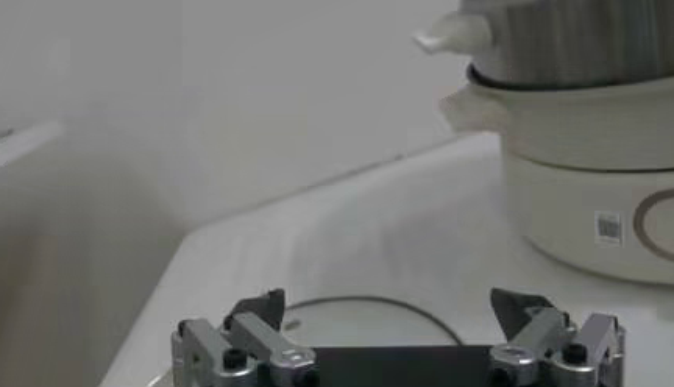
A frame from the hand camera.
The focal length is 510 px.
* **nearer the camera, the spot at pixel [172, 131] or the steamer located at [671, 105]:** the steamer located at [671, 105]
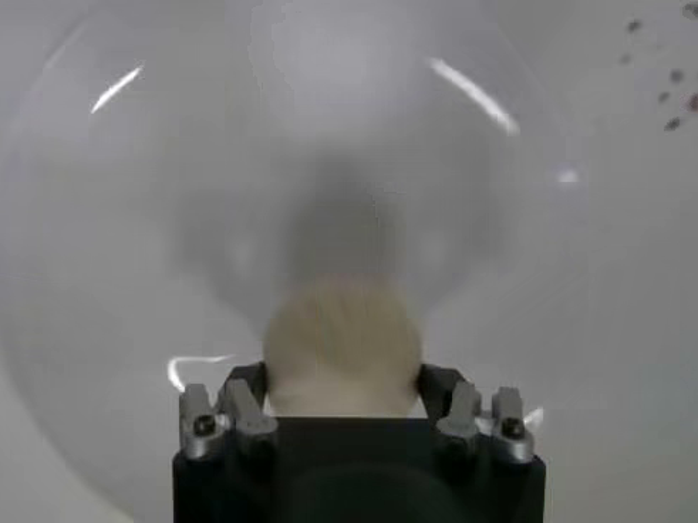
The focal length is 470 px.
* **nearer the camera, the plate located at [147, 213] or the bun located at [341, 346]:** the bun
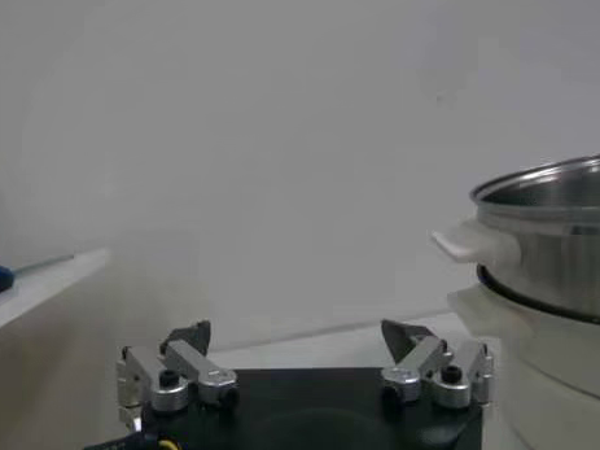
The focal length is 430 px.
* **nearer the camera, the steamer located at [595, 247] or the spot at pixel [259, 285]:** the steamer located at [595, 247]
